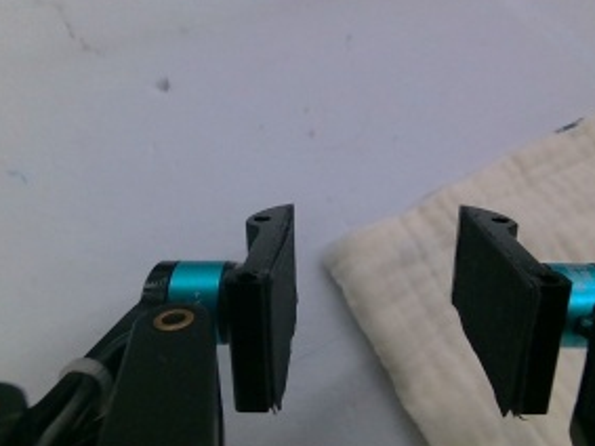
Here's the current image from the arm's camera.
**Which is at less depth: point x=411, y=192 or point x=453, y=1?**
Point x=411, y=192

**Camera-to-point x=400, y=230 range (inches)?**
5.9 in

**am i right that point x=425, y=116 is further from camera than point x=358, y=325**
Yep

**Depth reading at point x=583, y=388 (inches)?**
2.7 in

**depth from camera for point x=448, y=112
Give it in inches.**
7.3 in

**I need the actual distance from point x=358, y=325 to point x=453, y=1, not the on-screen one. Give it in inches.**
7.7 in

